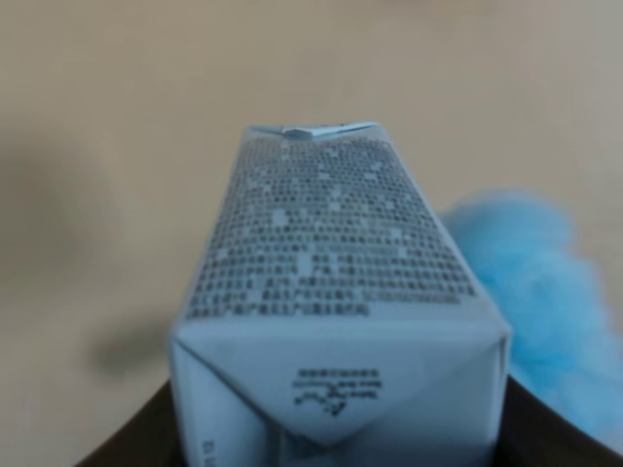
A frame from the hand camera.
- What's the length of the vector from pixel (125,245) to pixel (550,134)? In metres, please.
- 0.248 metres
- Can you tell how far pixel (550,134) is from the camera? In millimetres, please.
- 353 millimetres
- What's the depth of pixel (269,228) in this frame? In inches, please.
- 3.4 inches
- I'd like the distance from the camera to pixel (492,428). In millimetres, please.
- 79 millimetres
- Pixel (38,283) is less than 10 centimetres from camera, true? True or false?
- False
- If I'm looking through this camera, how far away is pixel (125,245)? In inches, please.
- 11.1 inches
